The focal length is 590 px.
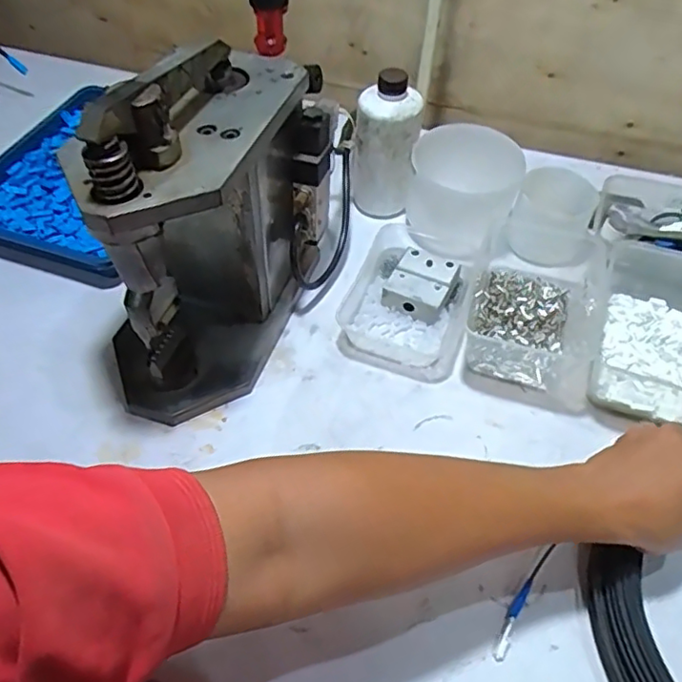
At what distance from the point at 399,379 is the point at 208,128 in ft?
0.947

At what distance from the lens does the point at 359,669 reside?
41.2 centimetres

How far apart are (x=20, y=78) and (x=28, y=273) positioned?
0.391 m

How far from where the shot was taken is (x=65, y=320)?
630 millimetres

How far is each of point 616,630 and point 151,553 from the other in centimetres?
33.3

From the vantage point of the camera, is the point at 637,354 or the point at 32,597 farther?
the point at 637,354

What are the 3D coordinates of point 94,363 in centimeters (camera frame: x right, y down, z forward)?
(-24.7, 2.3, 58.1)

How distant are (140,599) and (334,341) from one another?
38.8 centimetres

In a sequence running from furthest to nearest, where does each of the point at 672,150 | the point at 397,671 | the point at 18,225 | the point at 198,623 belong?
1. the point at 672,150
2. the point at 18,225
3. the point at 397,671
4. the point at 198,623

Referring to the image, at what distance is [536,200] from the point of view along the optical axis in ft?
2.192

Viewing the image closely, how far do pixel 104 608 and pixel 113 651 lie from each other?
0.89 inches

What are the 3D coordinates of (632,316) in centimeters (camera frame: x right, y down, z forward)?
(29.4, -2.5, 60.9)

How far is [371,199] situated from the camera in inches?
28.53

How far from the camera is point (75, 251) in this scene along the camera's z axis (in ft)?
2.126

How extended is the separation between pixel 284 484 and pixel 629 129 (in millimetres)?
808

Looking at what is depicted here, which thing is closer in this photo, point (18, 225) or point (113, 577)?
point (113, 577)

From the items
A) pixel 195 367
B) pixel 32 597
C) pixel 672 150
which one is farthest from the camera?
pixel 672 150

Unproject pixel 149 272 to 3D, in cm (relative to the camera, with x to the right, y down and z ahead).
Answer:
(-14.4, -5.2, 43.9)

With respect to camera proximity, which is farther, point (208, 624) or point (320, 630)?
point (320, 630)

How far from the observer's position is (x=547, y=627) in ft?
1.431

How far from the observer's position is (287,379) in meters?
0.579

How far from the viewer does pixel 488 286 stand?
2.112ft

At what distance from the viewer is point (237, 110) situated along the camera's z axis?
47.5 cm
